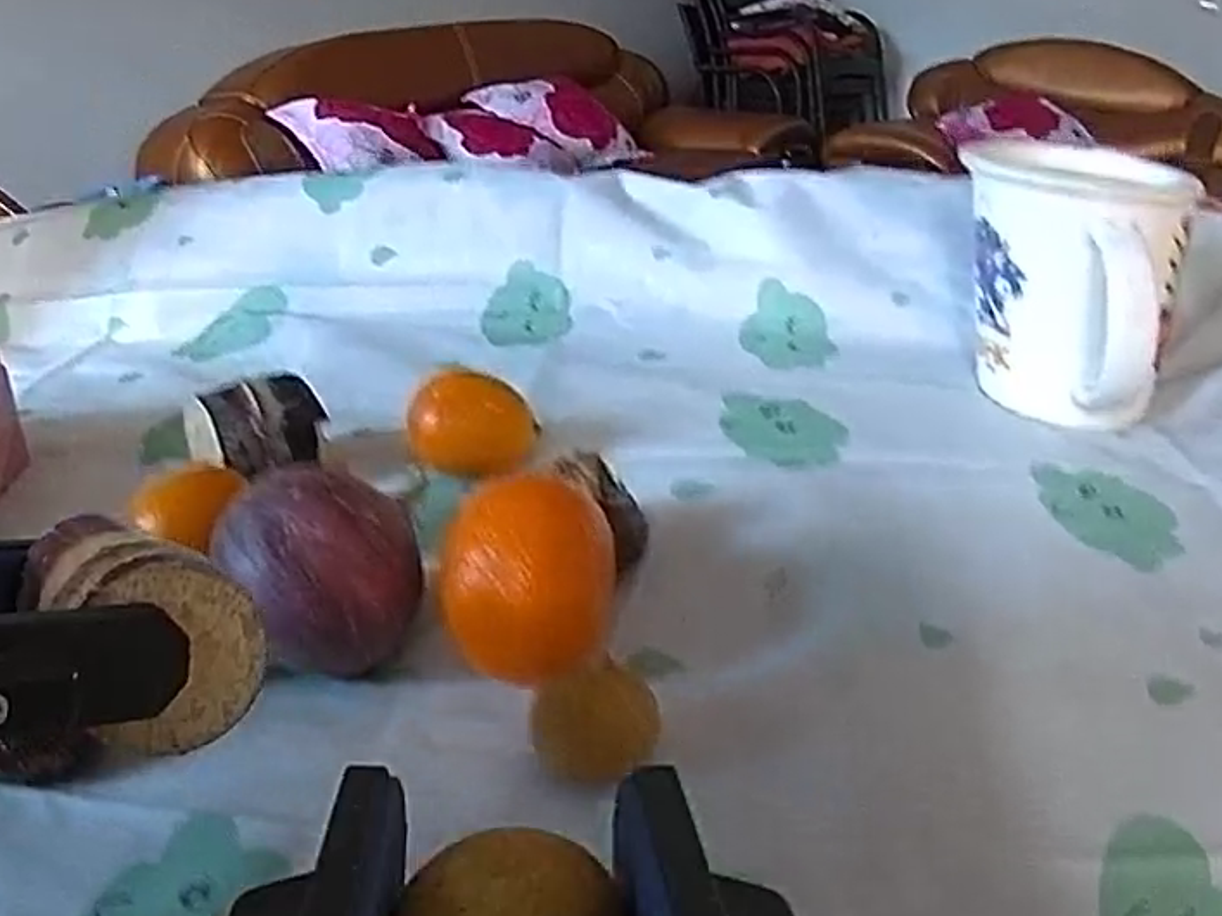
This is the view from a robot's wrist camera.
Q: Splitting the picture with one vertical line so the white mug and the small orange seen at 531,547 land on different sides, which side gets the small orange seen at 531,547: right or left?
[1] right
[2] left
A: [2]
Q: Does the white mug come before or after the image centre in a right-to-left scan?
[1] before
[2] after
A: [1]
